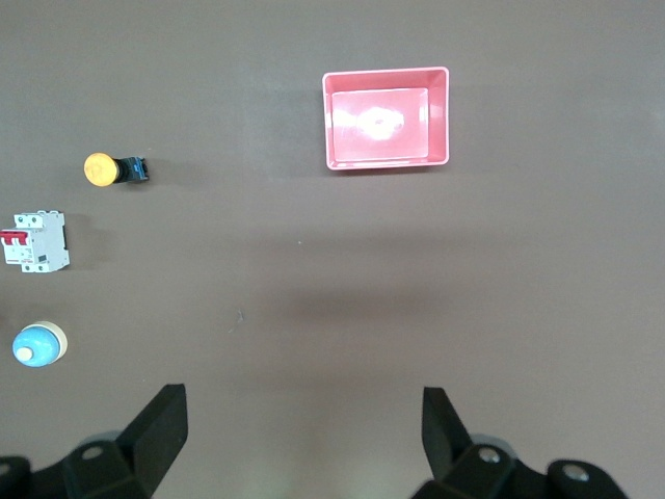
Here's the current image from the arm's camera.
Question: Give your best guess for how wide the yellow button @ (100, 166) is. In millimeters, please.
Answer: roughly 39 millimeters

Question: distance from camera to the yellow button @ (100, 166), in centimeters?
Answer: The camera is 47 centimeters from the yellow button @ (100, 166).

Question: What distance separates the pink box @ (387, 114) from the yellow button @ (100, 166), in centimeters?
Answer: About 36 centimeters, straight-line.

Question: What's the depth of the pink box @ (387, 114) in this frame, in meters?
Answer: Roughly 0.53 meters from the viewpoint.

